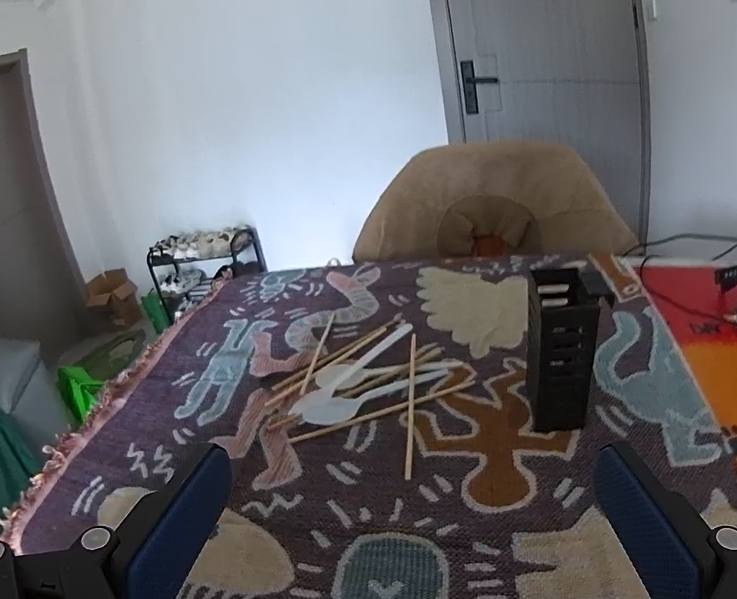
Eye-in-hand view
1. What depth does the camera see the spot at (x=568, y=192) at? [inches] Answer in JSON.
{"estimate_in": 28.0}
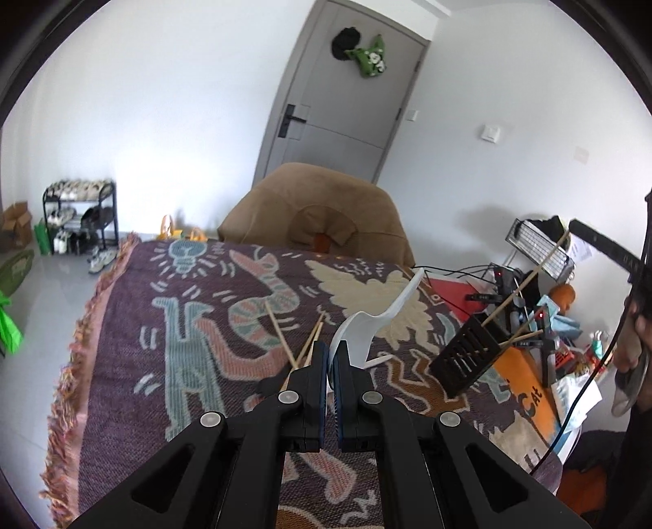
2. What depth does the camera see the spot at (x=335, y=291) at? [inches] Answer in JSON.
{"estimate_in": 18.7}
